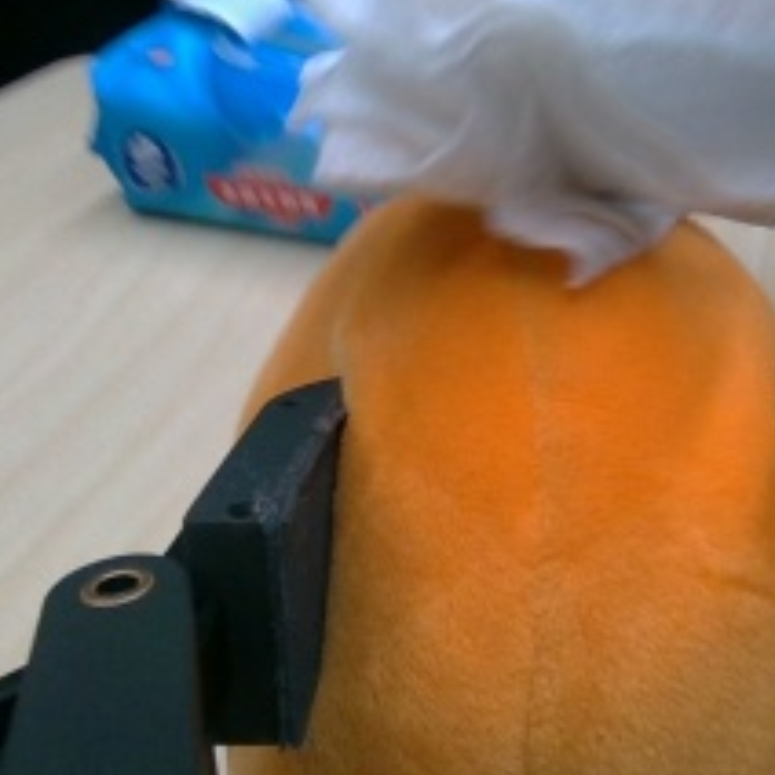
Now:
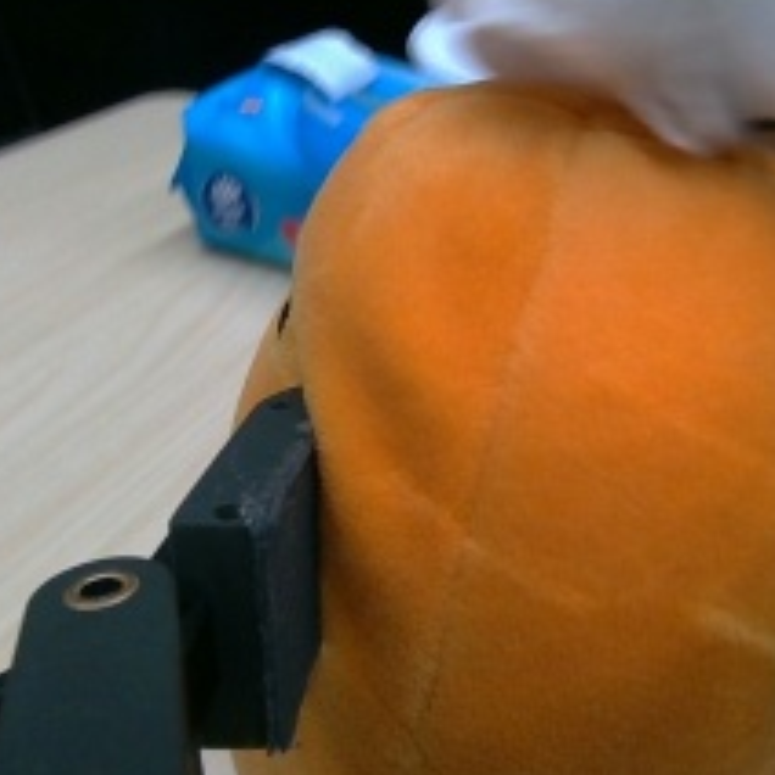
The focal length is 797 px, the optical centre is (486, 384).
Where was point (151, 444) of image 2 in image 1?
[90, 420]
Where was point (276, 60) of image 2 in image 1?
[180, 6]
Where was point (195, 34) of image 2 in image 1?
out of view
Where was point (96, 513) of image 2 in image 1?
[38, 496]
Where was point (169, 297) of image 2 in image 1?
[101, 268]
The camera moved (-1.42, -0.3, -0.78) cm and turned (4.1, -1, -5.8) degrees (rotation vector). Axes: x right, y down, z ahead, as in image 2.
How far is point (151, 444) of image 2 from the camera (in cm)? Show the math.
Same point in image 1: (90, 420)
Lens distortion: small
Corrected for the turn = (90, 420) rotated by (-4.1, 1, 5.8) degrees = (101, 437)
Shift in x = 101 - 151 = -50 px
Pixels from centre = 101 - 486 = -385 px
Depth = (focal length * move right - pixels from centre * move ahead) / shift = (797 * (-1.42) - (-385) * (-0.78)) / (-50) = (-1131.74 - 300.3) / (-50) = -1432.04 / (-50) = 28.6 cm
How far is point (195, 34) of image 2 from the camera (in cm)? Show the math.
Same point in image 1: out of view, so can't triangulate
Estimated depth ~ 122.8 cm
